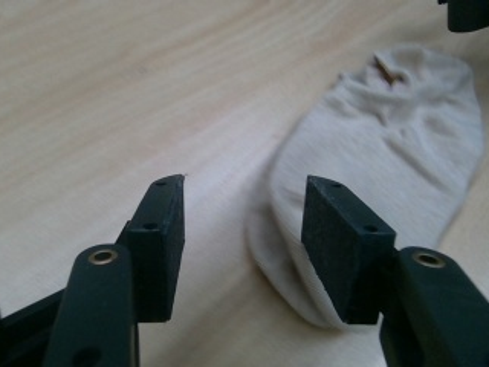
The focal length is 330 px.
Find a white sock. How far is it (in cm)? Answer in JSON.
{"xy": [388, 138], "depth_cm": 18.3}
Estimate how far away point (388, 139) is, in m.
0.18
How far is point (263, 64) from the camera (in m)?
0.22
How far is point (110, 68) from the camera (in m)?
0.21
